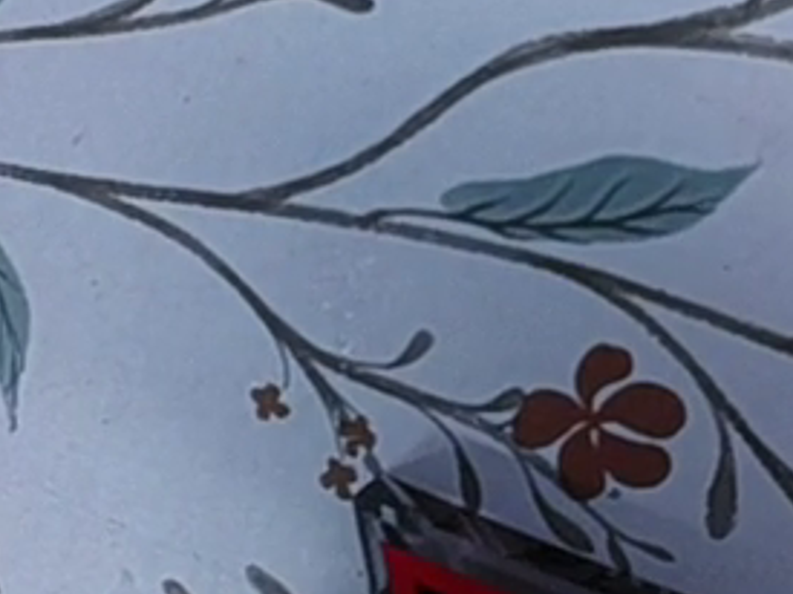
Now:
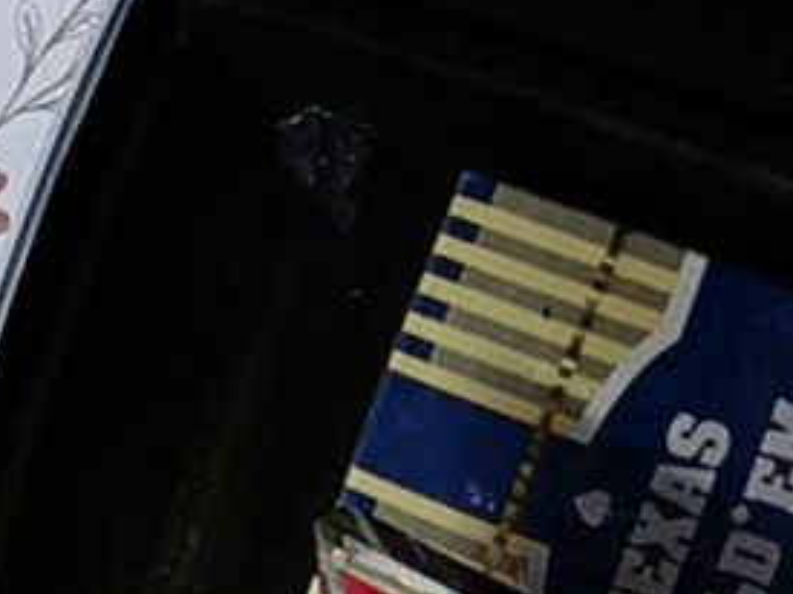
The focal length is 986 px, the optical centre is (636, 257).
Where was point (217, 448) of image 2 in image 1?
out of view
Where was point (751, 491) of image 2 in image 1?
out of view
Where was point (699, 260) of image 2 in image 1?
out of view
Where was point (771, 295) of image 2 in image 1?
out of view
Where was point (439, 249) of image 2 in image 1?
out of view
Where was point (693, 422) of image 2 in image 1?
out of view
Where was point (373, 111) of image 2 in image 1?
out of view
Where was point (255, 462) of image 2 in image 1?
out of view
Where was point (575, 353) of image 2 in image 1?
out of view
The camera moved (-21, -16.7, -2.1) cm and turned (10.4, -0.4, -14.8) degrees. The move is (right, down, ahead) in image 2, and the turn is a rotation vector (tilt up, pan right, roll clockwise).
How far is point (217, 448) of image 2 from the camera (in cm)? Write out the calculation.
Same point in image 1: out of view, so can't triangulate
Depth by eye ≈ 13.8 cm
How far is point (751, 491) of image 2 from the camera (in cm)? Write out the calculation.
Same point in image 1: out of view, so can't triangulate
Depth by eye ≈ 11.3 cm
